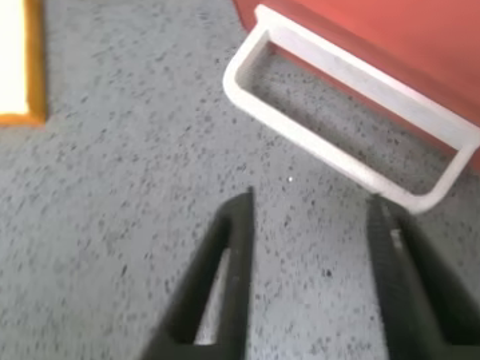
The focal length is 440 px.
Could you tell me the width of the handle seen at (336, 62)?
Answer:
56 mm.
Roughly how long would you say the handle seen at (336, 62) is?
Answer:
148 mm.
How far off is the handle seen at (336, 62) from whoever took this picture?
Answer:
249 mm.
